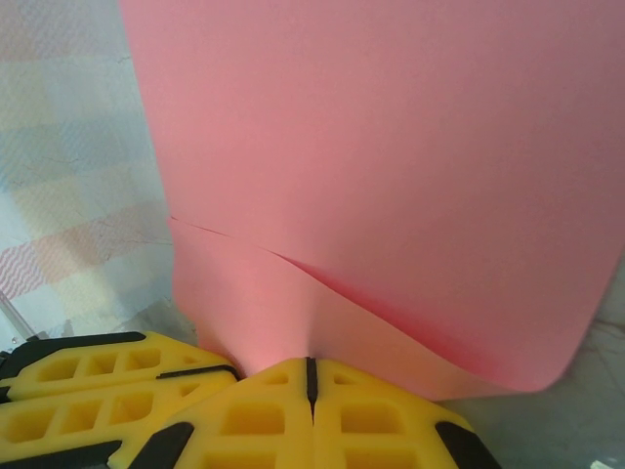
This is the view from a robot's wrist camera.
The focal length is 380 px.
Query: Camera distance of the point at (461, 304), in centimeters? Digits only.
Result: 6.0
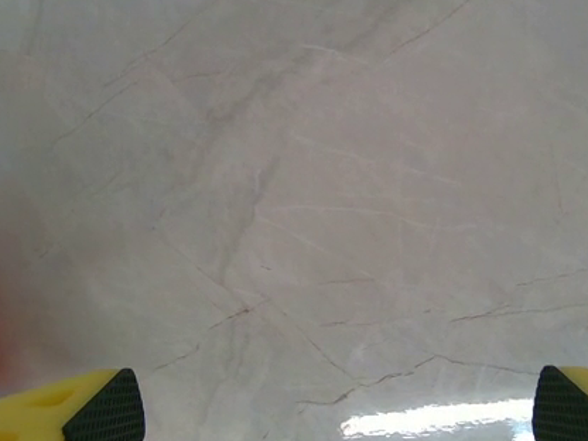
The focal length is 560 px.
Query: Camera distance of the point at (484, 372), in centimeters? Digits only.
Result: 19.7
